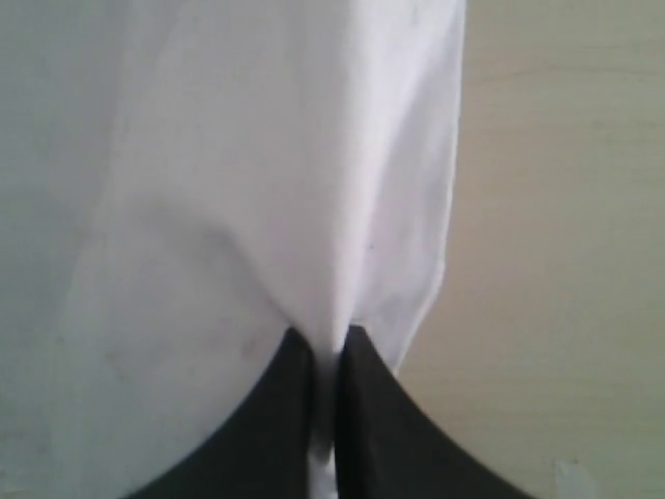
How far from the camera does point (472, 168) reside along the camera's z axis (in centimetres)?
22.6

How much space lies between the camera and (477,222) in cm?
22.9

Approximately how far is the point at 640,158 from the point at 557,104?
43mm

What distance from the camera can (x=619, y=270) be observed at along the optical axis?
0.229 meters

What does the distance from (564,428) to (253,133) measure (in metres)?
0.198

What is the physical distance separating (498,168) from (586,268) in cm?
6.0

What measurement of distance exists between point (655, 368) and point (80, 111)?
0.923 ft

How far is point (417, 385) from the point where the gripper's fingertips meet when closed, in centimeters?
13.8

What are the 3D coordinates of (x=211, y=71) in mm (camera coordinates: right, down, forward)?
(-50, -66, 217)

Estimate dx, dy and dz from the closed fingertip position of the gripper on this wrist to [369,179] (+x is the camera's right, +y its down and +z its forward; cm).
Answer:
(1.7, -5.2, 9.7)

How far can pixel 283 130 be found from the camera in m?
0.215

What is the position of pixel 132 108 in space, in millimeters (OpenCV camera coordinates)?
(-86, -51, 223)

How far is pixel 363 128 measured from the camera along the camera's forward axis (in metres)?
0.211

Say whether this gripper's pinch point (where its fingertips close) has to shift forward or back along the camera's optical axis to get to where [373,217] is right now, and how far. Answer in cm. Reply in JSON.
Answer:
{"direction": "forward", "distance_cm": 10.3}

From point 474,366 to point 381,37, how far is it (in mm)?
152

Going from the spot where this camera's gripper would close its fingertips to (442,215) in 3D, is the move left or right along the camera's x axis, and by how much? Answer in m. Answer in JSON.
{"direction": "right", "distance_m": 0.050}

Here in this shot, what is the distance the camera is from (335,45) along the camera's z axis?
20.6 centimetres

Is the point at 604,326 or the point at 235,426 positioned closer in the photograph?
the point at 235,426

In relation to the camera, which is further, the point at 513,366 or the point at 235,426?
the point at 513,366

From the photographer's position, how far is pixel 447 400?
0.802ft

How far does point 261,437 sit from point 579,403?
0.708 feet

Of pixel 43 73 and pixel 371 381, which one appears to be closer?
pixel 371 381

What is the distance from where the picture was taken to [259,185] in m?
0.217

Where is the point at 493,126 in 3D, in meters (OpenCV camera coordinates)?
(0.070, -0.044, 0.222)

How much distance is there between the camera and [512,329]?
0.236 metres
